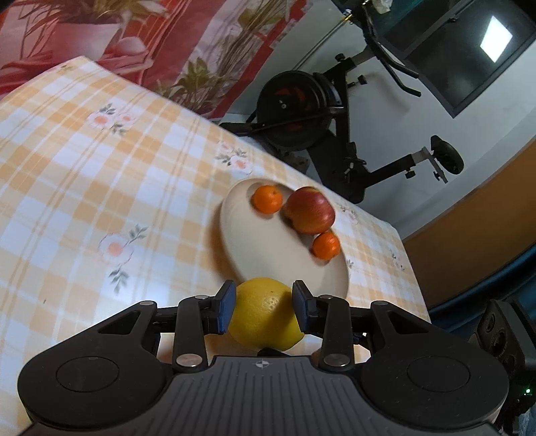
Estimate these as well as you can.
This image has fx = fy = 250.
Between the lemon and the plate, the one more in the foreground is the lemon.
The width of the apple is 5.8 cm.
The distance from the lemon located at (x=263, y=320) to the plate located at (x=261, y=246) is 15.2 cm.
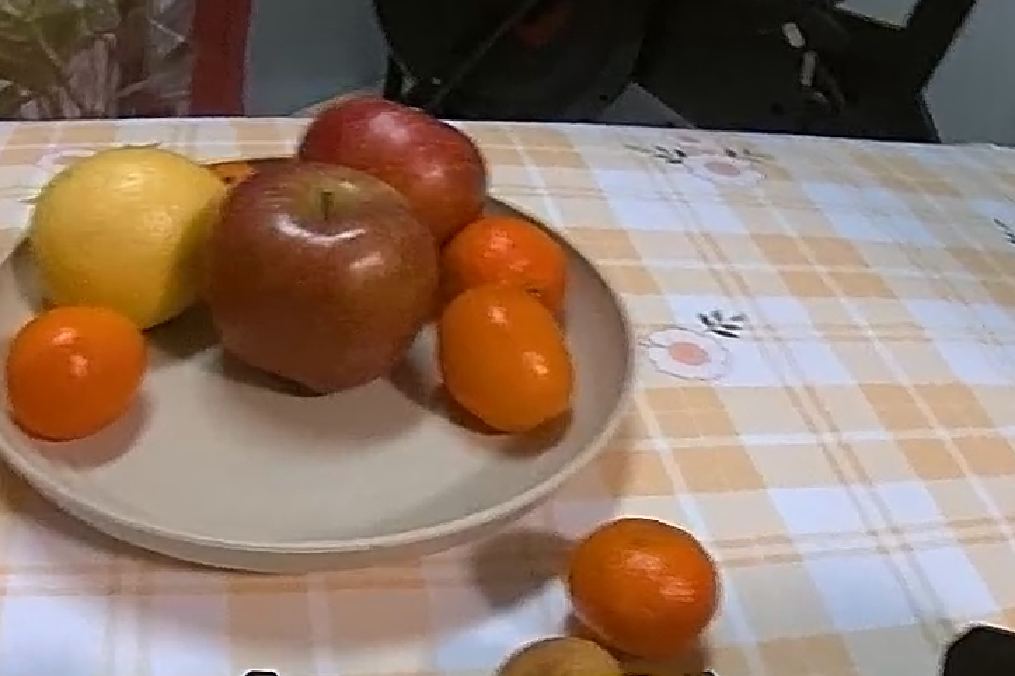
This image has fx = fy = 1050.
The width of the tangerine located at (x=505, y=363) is 3.6 cm.
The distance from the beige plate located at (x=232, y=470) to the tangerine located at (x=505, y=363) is 8.0 cm.
